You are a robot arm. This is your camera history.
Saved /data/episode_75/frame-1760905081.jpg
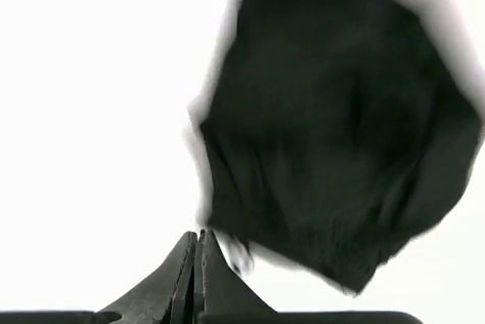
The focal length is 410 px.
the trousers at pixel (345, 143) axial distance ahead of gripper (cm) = 22
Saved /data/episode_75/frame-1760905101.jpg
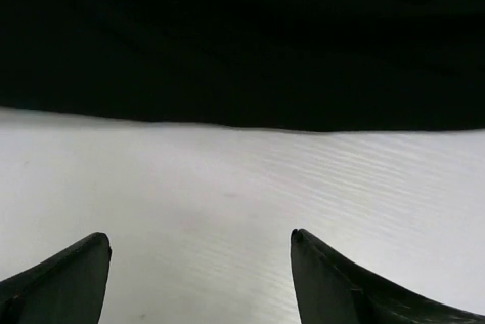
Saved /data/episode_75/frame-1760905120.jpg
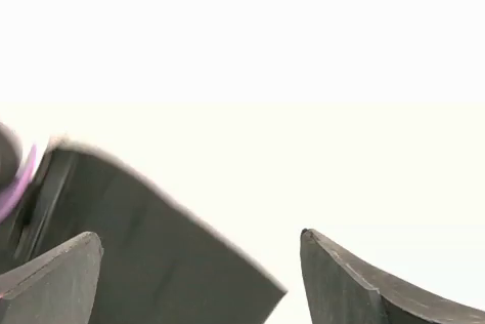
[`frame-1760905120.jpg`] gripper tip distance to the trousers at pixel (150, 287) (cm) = 37
